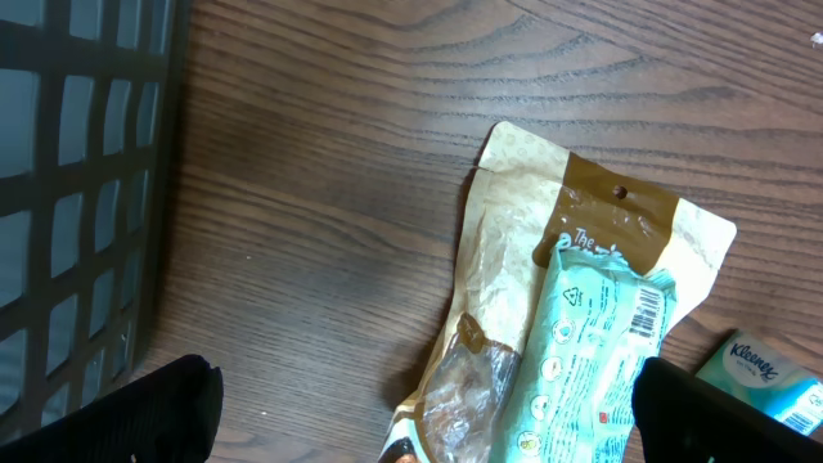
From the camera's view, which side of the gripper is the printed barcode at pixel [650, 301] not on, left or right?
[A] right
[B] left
[B] left
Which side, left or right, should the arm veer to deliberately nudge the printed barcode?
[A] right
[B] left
[A] right
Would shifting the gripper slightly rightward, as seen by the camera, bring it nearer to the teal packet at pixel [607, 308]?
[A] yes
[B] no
[A] yes
